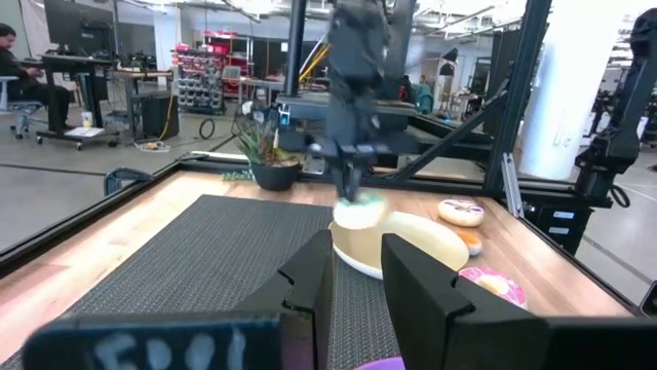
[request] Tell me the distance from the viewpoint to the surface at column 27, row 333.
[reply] about 27.5 cm
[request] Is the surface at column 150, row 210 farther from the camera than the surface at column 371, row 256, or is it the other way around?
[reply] the surface at column 150, row 210
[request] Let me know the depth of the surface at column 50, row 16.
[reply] about 303.9 cm
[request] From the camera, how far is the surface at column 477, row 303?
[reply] about 6.3 cm
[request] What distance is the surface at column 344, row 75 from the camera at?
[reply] about 35.6 cm
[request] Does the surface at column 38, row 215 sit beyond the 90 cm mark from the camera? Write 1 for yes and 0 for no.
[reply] 1
